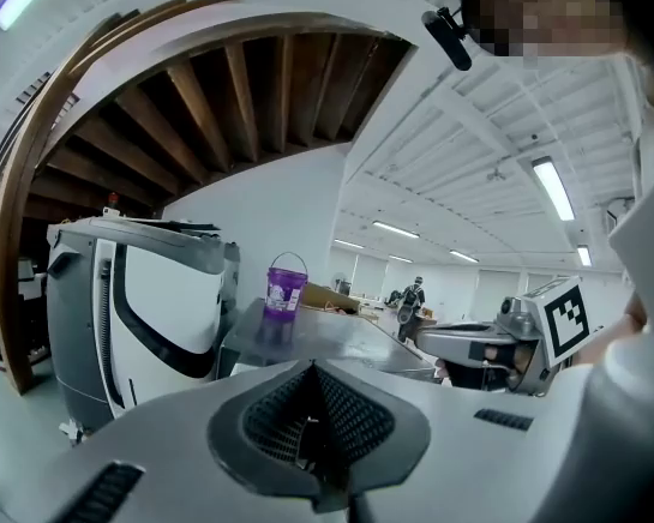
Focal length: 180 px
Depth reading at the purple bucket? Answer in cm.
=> 64.4
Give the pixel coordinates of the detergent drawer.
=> Not in the image.
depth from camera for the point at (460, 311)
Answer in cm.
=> 490.5
